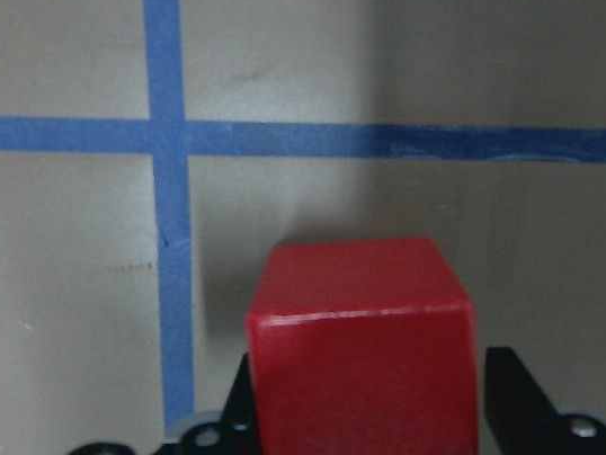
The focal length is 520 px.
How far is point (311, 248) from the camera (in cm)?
15.9
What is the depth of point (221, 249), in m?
0.162
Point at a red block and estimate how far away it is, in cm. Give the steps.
Position in the image: (359, 326)
Edge pixels: (250, 353), (473, 345)
Apparent size = sqrt((473 - 250)**2 + (353 - 345)**2) = 223 px
Physical size ~ 5.1 cm
Distance from the camera = focal length * physical size / apparent size = 520 * 5.1 / 223 = 11.9 cm
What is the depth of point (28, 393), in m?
0.169
